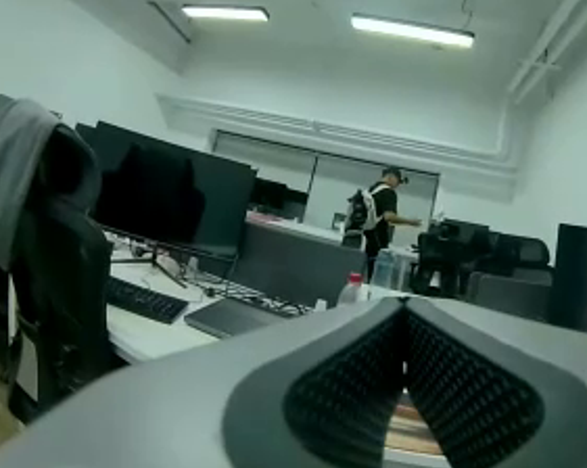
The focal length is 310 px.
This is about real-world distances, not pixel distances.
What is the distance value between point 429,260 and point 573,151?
1778 mm

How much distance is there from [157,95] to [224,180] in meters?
4.515

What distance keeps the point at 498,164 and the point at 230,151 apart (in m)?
3.991

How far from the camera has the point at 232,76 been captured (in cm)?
474.3

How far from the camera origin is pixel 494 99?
10.715 ft

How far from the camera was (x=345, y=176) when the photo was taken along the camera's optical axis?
4401 mm

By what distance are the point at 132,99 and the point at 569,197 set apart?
5.625m

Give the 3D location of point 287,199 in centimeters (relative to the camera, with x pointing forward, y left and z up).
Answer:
(457.3, 9.6, 47.9)

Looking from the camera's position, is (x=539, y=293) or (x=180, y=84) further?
(x=180, y=84)

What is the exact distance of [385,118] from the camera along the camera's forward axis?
3883mm

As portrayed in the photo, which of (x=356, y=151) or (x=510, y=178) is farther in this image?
(x=356, y=151)

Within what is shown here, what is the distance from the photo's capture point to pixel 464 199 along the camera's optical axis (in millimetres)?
3647

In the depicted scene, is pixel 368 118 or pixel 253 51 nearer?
pixel 368 118

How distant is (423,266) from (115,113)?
450.3 cm

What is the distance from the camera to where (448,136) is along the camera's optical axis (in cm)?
358.5

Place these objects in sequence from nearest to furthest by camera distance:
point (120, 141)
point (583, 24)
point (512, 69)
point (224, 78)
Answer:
point (120, 141), point (583, 24), point (512, 69), point (224, 78)

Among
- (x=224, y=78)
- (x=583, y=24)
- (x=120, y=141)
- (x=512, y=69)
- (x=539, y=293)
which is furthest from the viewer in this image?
(x=224, y=78)

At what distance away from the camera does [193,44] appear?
504.7 centimetres

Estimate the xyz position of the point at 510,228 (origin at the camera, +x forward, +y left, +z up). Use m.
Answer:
(3.320, -2.625, -0.067)

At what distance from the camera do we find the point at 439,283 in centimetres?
303.0

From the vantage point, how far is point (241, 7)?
9.531 ft

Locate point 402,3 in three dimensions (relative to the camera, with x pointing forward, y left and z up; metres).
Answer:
(2.648, -1.050, 2.480)

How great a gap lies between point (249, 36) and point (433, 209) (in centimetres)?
392.5
